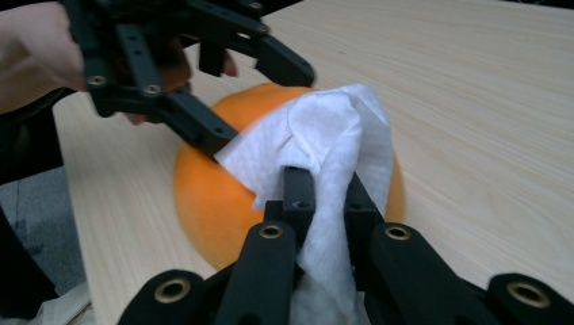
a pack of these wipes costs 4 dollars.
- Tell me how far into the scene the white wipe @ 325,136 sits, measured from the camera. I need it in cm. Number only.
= 9.0
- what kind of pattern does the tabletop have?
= light wood grain
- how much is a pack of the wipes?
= 4 dollars
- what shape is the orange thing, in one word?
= round
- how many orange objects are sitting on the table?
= there's one orange object on the table.
